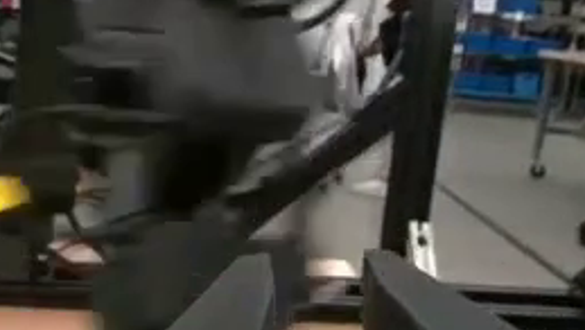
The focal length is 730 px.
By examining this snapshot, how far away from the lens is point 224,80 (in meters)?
0.259

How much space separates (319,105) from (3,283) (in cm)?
49.0

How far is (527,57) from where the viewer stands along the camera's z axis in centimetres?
573.5

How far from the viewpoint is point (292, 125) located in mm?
268

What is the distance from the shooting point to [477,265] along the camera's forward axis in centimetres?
339.1

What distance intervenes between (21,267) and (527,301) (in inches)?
20.22

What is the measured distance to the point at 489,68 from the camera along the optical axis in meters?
5.887

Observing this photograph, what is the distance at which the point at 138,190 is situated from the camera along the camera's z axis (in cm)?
27.6

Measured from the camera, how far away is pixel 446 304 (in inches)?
3.41

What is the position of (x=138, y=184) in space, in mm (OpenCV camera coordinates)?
(-59, 7, 275)

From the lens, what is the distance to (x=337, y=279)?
778 mm

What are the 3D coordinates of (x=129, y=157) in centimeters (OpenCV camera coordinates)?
(-6.2, -0.3, 27.4)

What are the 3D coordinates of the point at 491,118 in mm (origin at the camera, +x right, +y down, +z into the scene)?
(1581, -374, 5991)

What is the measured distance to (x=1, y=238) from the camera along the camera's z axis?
67.3 centimetres
